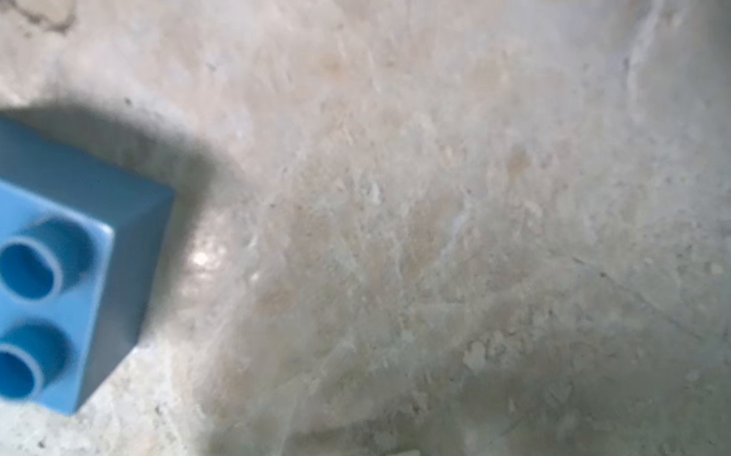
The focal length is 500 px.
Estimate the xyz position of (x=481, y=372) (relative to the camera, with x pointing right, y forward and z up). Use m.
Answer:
(0.023, 0.093, -0.026)

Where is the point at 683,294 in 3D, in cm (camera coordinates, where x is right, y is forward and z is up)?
(5.7, 8.7, -1.1)

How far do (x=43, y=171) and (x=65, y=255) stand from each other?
0.044 feet

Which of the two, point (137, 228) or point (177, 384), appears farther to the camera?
point (177, 384)

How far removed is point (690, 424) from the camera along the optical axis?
0.096m

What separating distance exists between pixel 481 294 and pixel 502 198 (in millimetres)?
17

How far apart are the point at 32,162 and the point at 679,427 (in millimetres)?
122

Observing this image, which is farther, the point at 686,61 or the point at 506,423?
the point at 506,423

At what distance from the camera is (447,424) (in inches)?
3.84

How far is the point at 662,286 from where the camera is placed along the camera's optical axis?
0.283 ft

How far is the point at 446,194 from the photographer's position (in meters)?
0.082

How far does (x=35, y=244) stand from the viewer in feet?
0.212

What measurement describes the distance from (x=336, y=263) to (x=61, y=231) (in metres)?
0.041

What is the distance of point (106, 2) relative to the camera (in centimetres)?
7.4

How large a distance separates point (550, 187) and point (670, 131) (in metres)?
0.020

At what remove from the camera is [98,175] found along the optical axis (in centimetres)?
7.7

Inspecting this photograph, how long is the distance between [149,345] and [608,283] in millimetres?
84

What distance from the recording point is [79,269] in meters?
0.070

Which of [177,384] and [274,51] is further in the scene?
[177,384]

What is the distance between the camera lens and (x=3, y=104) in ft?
0.262

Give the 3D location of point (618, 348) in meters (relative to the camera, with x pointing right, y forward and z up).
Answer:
(0.048, 0.091, -0.021)
